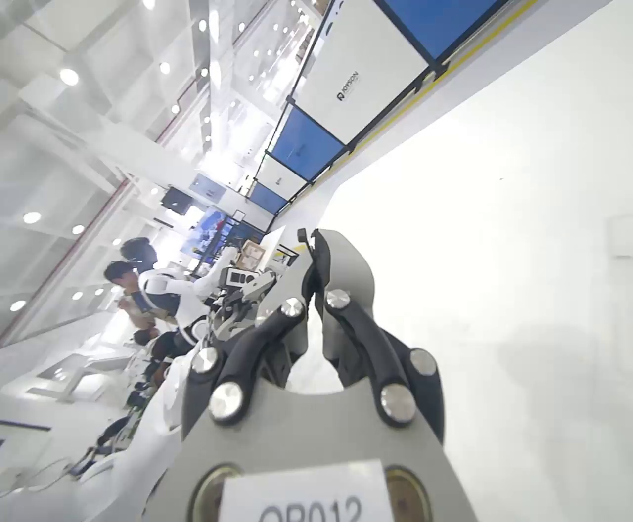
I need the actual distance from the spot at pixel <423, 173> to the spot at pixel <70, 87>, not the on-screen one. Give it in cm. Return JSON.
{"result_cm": 706}
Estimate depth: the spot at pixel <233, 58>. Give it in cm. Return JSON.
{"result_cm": 635}
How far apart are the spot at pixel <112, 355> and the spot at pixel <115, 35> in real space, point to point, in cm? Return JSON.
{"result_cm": 704}
